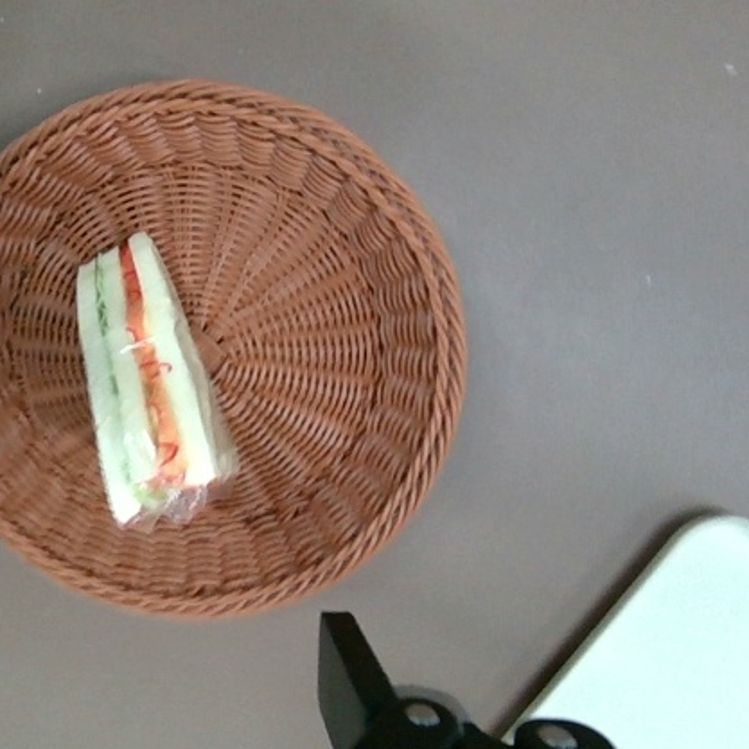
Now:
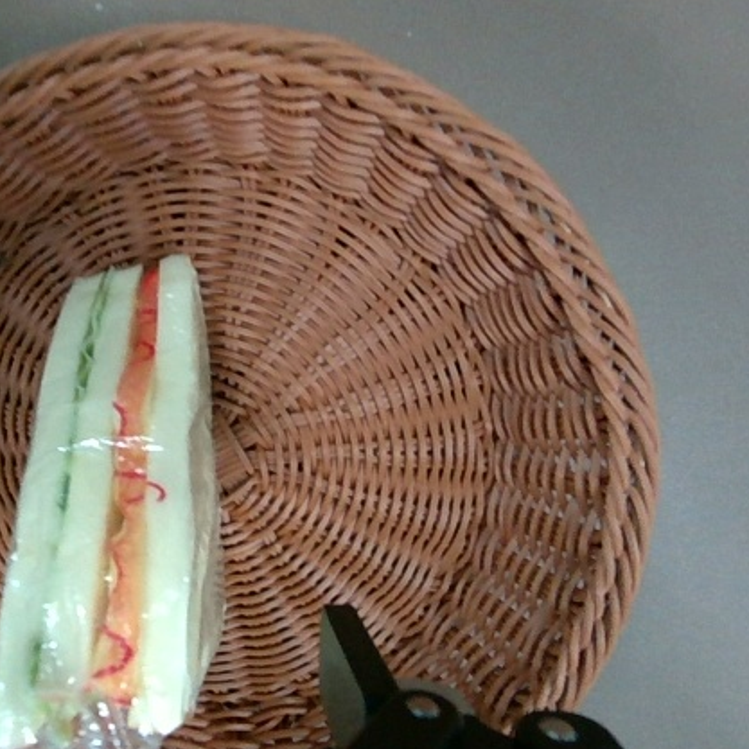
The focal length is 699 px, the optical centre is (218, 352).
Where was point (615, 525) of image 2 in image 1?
[438, 313]
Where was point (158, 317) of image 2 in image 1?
[137, 273]
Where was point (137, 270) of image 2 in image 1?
[115, 250]
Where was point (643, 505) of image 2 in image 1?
[451, 296]
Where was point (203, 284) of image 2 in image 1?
[159, 247]
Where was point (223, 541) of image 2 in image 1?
[221, 406]
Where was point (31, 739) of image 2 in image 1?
[139, 508]
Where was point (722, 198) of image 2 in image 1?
[464, 96]
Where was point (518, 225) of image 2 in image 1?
[327, 156]
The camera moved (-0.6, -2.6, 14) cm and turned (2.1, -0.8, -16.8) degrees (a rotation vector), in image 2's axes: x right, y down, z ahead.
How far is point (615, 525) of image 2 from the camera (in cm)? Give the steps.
In image 1: (438, 313)
Lens distortion: small
Corrected for the turn = (438, 313) rotated by (-2.1, 0.8, 16.8) degrees = (447, 405)
Disparity in x = 447 - 615 = -168 px
Pixels from centre = 447 - 218 = 229 px
Depth = (focal length * move right - pixels from centre * move ahead) / disparity = (699 * (-0.6) - 229 * 14) / (-168) = (-419.4 - 3206) / (-168) = -3625.4 / (-168) = 21.6 cm
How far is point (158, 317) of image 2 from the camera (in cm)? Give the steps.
In image 1: (137, 273)
Lens distortion: small
Corrected for the turn = (137, 273) rotated by (-2.1, 0.8, 16.8) degrees = (169, 280)
Disparity in y = 280 - 317 = -37 px
Pixels from centre = 280 - 352 = -72 px
Depth = (focal length * move down - pixels from centre * move ahead) / disparity = (699 * (-2.6) - (-72) * 14) / (-37) = (-1817.4 - (-1008)) / (-37) = -809.4 / (-37) = 21.9 cm
